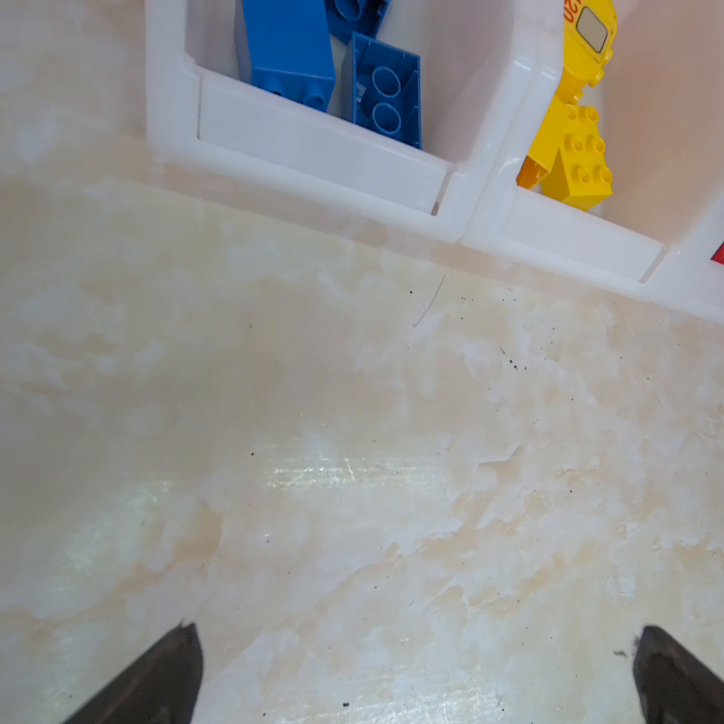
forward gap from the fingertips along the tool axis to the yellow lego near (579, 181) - 19.4cm
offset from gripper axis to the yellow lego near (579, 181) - right by 8.8cm, up by 7.4cm
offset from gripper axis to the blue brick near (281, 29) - left by 4.9cm, up by 12.6cm
